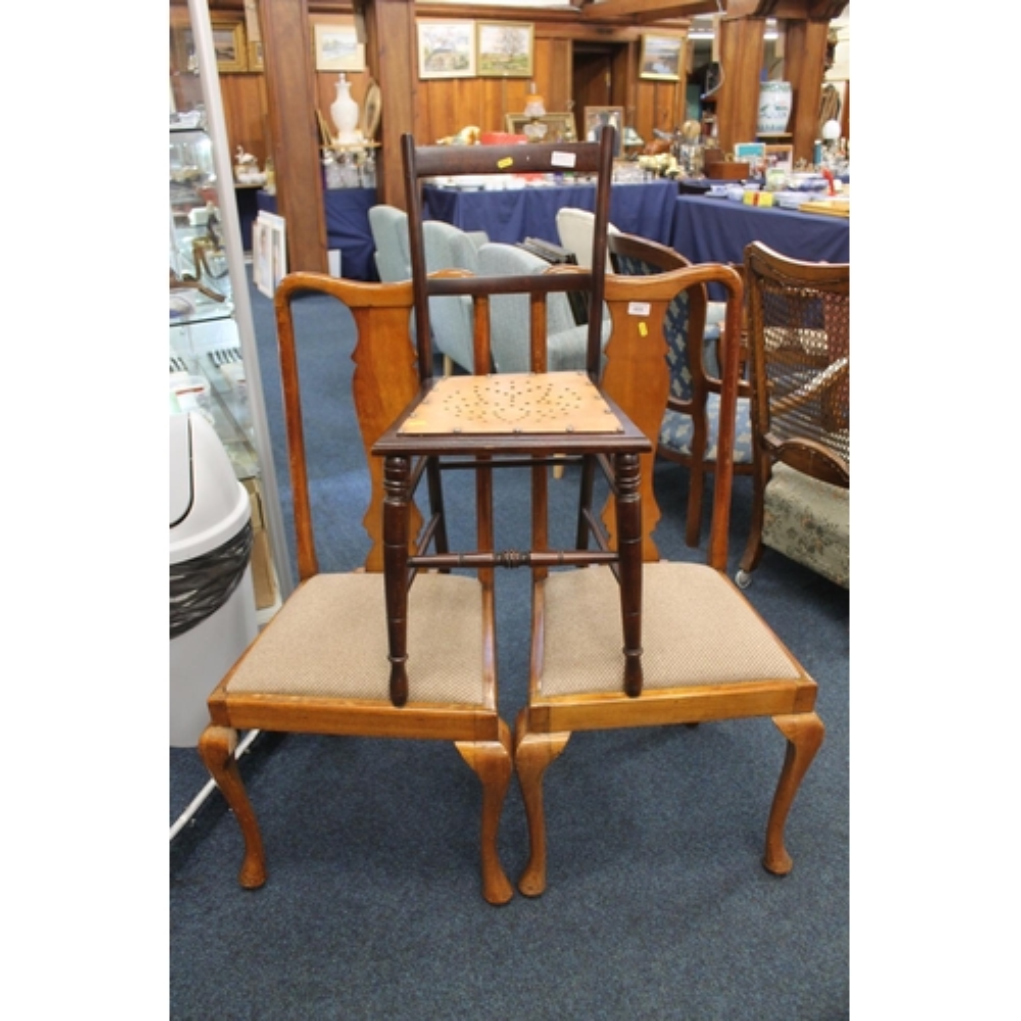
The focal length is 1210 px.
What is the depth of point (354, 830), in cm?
218.7
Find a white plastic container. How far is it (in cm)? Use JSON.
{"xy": [203, 572], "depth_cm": 218.2}
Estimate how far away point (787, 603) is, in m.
2.867
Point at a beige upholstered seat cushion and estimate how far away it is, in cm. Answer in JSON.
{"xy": [358, 644], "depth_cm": 196.5}
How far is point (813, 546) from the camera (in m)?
2.751
